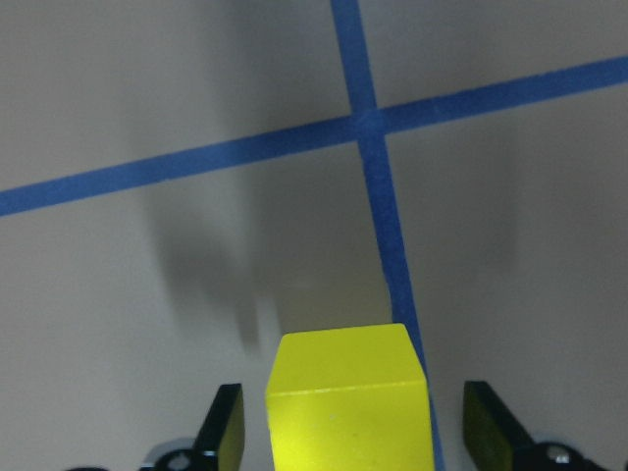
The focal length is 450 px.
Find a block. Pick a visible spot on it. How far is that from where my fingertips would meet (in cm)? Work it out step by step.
Where the fingertips would meet: pixel (351, 400), depth ≈ 16.0 cm
Block: pixel (347, 401), depth ≈ 13.7 cm
Ahead = object depth - fingertip depth = 13.7 - 16.0 = -2.3 cm
Right of the fingertips ≈ -0.3 cm
Down from the fingertips ≈ -0.8 cm
Distance = √(ahead² + right² + down²) = √((-2.3)² + (-0.3)² + (-0.8)²) = 2.5 cm
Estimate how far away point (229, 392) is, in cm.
14.3
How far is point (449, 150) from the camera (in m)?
0.172
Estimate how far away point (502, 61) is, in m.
0.166
